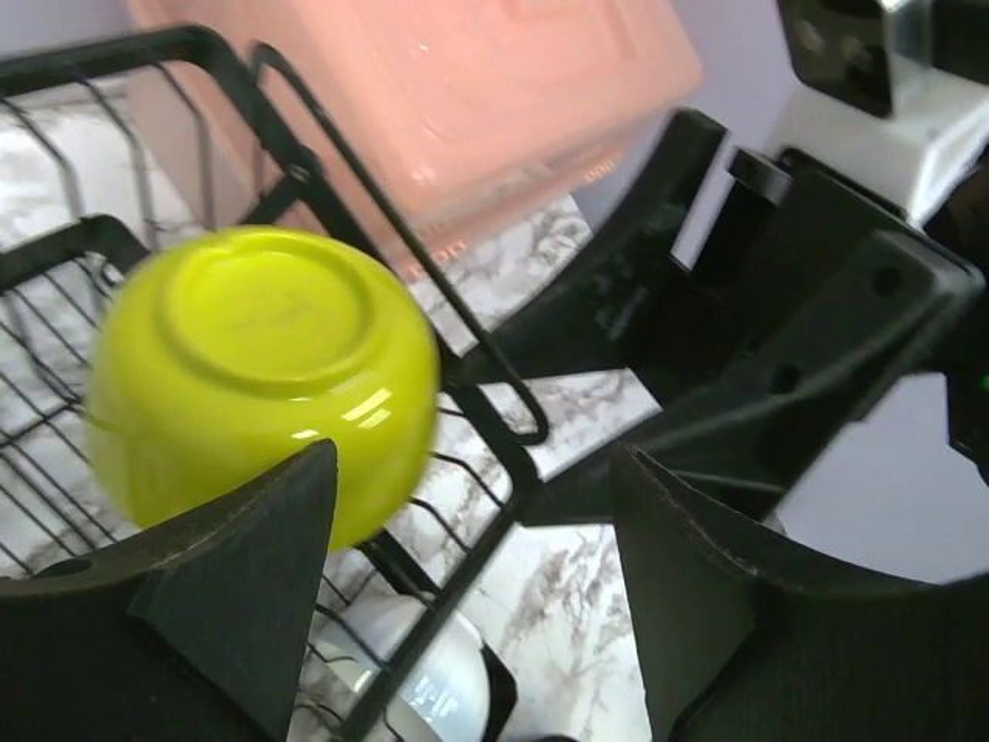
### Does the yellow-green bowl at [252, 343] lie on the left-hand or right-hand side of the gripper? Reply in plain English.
Relative to the end effector, the yellow-green bowl at [252, 343] falls on the left.

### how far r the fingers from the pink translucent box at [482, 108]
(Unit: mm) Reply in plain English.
The distance from the fingertips to the pink translucent box at [482, 108] is 255 mm.

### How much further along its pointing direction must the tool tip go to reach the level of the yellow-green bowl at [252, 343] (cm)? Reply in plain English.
Projected onto the approach axis, the distance from the fingertips to the yellow-green bowl at [252, 343] comes to 2.6 cm.

